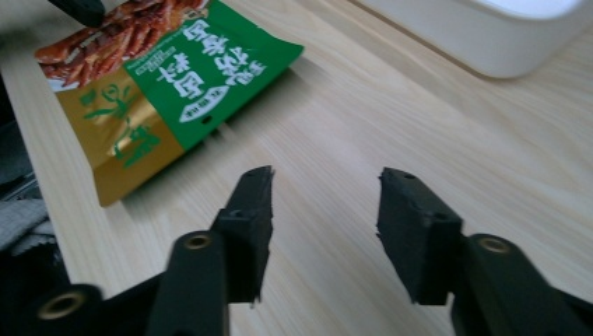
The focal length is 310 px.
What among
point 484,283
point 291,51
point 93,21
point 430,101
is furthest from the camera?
point 93,21

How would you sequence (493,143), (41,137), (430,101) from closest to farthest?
(493,143), (430,101), (41,137)

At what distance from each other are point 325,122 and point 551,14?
12.3cm

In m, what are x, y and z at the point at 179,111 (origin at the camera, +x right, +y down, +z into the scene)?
(-0.082, -0.040, 0.214)

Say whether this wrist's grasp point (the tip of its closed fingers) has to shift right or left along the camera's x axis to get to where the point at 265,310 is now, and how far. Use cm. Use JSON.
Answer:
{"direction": "left", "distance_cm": 2.4}

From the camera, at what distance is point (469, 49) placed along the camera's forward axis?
0.181 meters

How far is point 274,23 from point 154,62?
0.105 m

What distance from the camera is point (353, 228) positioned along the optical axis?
0.533 ft

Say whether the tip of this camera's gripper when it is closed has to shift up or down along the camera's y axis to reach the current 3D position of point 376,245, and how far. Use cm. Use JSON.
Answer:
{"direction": "down", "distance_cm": 3.3}

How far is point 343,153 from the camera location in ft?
0.609

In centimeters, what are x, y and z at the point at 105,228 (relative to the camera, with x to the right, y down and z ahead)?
(-12.1, 3.9, 19.2)

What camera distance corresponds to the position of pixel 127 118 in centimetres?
22.4

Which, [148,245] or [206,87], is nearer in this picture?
[148,245]

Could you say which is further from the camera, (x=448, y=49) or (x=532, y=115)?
(x=448, y=49)

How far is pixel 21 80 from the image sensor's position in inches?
11.42

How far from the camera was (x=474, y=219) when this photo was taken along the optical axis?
0.503 feet

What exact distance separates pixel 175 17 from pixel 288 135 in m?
0.168

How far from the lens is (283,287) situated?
0.155 meters

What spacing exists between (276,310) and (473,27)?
0.184 meters

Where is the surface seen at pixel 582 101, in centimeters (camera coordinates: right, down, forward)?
(16.4, -3.8, 17.3)

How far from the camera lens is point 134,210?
0.637 feet

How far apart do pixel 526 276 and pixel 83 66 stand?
1.086 ft

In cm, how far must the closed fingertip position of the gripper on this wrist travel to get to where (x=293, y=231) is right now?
6.3

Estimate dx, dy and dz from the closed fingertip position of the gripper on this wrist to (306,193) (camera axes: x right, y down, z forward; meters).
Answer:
(-0.002, 0.009, 0.065)

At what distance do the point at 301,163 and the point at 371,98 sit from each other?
65 millimetres

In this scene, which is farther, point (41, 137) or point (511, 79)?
point (41, 137)

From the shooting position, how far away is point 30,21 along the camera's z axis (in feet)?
1.129
